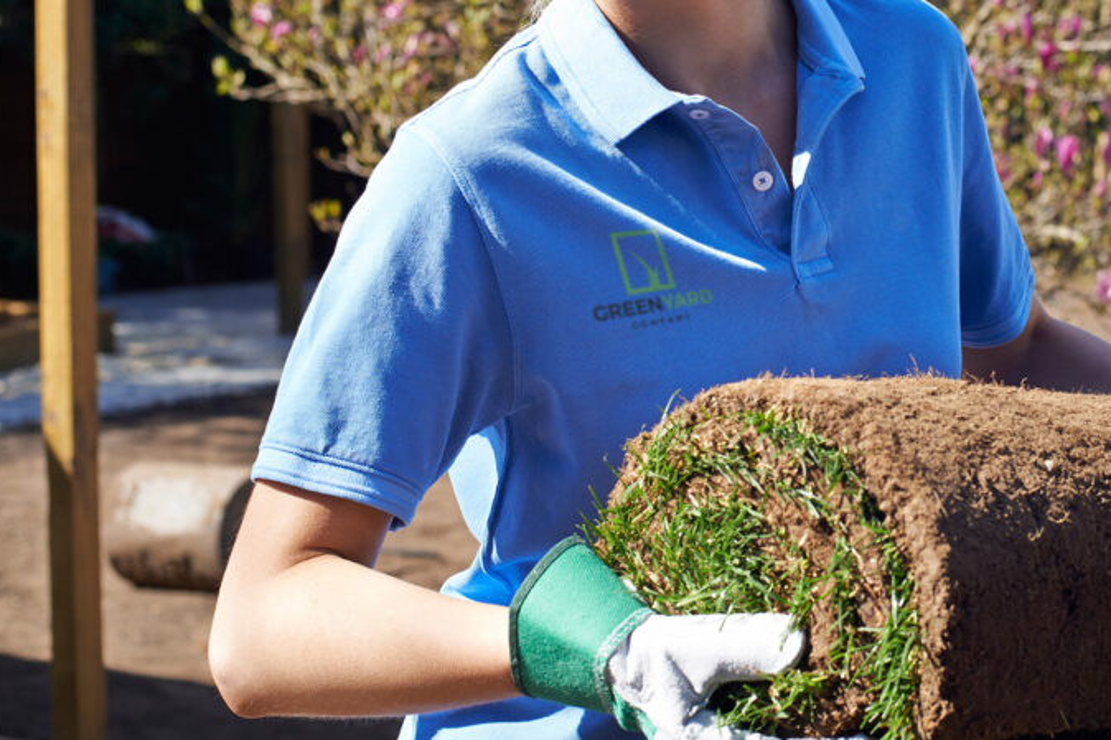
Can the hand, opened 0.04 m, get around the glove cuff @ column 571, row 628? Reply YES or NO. NO
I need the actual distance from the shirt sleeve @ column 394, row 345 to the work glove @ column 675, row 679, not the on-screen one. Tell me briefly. Around 0.27 m, point to point.
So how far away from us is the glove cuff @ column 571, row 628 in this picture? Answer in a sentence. The camera is 1.30 m from the glove cuff @ column 571, row 628.
